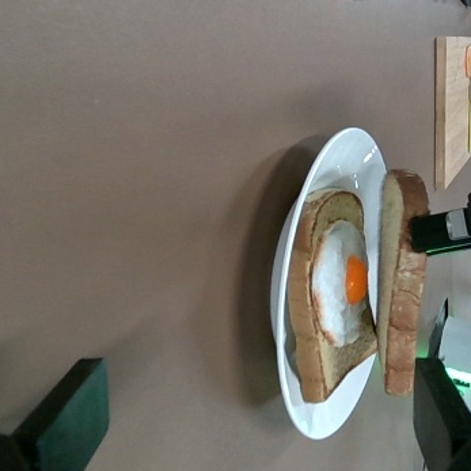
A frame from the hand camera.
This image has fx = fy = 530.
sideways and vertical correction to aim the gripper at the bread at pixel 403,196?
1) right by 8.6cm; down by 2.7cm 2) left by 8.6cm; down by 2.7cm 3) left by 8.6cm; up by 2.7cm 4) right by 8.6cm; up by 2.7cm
4) right by 8.6cm; up by 2.7cm
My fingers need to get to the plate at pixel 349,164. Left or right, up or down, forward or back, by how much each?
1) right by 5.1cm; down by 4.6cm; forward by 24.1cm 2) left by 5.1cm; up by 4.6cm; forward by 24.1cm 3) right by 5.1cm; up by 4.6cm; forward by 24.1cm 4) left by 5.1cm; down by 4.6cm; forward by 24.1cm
3) right by 5.1cm; up by 4.6cm; forward by 24.1cm
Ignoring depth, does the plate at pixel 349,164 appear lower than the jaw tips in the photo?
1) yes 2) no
2) no
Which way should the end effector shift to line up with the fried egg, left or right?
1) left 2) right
2) right
